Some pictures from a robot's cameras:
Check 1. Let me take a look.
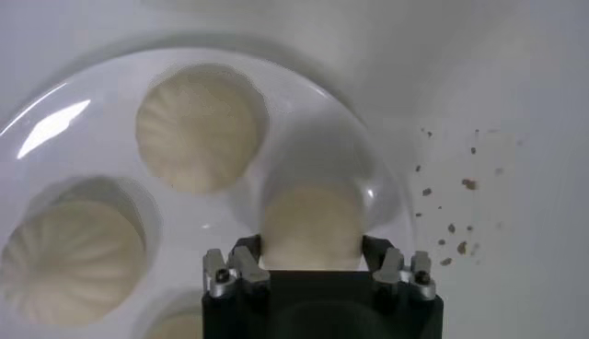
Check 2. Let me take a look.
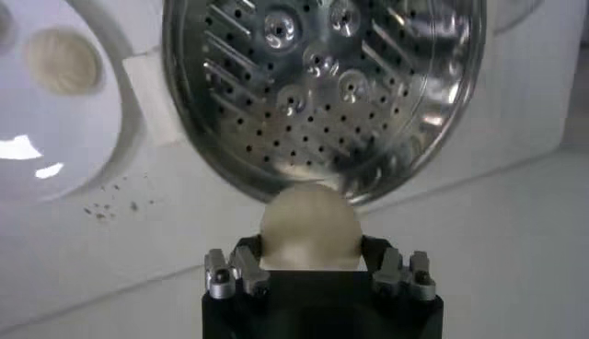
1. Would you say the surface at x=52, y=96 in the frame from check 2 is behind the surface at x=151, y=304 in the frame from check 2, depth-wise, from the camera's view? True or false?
false
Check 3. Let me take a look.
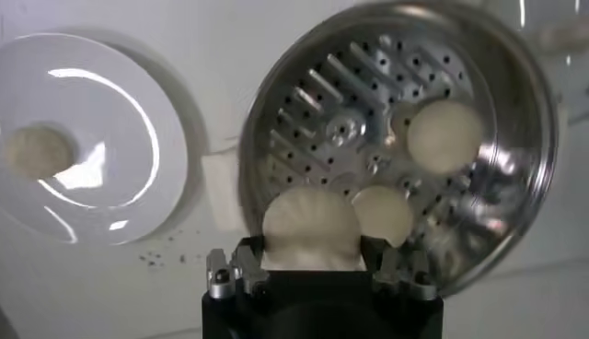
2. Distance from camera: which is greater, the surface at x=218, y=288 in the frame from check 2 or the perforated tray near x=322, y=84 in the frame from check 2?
the perforated tray near x=322, y=84 in the frame from check 2
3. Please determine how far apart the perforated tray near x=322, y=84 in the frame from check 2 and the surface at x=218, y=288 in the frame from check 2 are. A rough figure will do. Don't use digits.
twenty-five centimetres
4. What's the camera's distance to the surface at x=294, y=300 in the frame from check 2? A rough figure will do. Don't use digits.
fourteen centimetres
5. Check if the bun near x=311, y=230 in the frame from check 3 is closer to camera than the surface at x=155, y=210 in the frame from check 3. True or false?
true
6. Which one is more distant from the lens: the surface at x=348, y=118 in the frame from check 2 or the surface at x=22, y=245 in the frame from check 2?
the surface at x=22, y=245 in the frame from check 2
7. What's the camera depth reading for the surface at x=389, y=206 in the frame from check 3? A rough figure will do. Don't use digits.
thirty-two centimetres
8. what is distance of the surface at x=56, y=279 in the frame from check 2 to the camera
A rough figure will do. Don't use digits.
fifty-three centimetres
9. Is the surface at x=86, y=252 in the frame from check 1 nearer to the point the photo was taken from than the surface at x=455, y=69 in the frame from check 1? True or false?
true
